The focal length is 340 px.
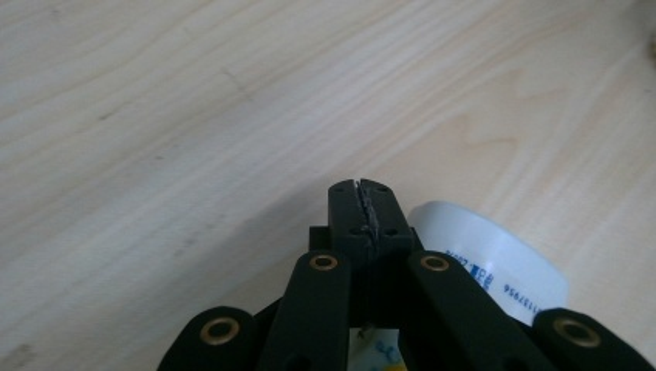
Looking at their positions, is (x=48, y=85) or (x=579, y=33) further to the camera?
(x=579, y=33)

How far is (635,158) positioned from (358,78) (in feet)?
0.430

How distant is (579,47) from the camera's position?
0.166 metres

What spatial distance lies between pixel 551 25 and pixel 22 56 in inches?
9.30

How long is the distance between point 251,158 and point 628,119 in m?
0.175

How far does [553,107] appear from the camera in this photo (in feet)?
0.504

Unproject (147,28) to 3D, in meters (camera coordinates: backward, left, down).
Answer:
(-0.139, 0.075, -0.066)

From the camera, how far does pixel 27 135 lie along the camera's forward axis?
121 mm

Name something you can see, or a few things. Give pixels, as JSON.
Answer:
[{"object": "white packet", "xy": [497, 263]}]

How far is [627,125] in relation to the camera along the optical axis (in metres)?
0.156

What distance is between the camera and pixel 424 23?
158 millimetres

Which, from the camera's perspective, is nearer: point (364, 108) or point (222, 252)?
point (222, 252)

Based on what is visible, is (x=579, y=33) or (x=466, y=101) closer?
(x=466, y=101)

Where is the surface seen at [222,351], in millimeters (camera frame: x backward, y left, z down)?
(-52, 16, 26)

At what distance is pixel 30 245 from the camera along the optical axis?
4.35 inches

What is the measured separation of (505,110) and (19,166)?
0.193 meters

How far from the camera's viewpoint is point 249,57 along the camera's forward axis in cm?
14.1

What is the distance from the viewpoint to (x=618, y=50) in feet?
0.555
